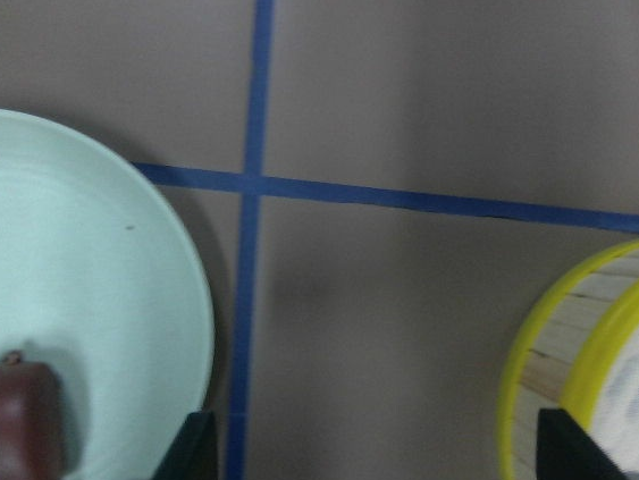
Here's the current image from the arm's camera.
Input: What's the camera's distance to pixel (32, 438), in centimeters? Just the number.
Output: 23.1
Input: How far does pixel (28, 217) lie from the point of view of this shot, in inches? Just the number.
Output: 10.2
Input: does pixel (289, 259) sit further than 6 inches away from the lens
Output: yes
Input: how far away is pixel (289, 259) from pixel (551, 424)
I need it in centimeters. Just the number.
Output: 16.1
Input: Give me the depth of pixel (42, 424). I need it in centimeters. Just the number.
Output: 23.6
